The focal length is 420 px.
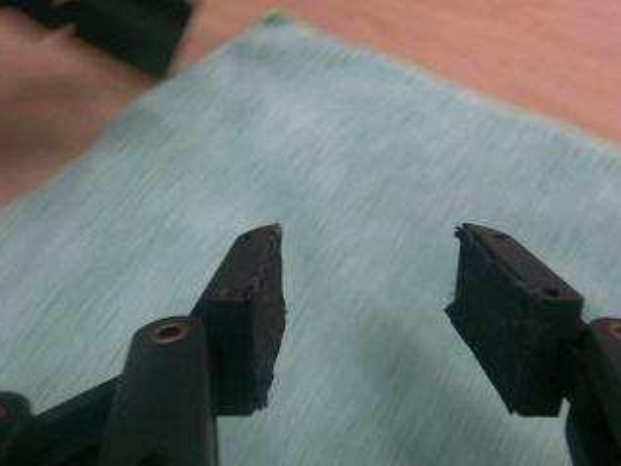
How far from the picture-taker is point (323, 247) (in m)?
0.17

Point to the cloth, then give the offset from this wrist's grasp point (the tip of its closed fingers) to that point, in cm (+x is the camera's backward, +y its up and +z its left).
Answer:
[361,166], offset (-7.6, 3.8, -0.8)

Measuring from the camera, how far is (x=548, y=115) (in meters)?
0.19

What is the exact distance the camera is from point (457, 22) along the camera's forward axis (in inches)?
9.70

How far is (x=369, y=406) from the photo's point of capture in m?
0.13

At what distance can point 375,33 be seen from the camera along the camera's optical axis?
251mm

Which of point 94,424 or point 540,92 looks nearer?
point 94,424

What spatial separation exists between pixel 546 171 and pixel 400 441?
0.12m

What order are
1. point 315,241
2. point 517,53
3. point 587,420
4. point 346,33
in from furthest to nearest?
point 346,33 → point 517,53 → point 315,241 → point 587,420

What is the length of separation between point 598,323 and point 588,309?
0.08 m

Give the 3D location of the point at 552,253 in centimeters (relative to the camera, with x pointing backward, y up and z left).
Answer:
(-14.9, -0.7, -8.8)

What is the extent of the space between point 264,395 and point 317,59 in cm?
21.0

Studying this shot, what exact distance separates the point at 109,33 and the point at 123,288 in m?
0.10

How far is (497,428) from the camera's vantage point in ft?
0.39

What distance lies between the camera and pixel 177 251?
0.575 ft

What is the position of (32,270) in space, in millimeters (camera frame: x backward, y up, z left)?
(-180, -16, 115)

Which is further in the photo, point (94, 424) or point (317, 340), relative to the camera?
point (317, 340)

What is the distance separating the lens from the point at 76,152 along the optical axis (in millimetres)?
223
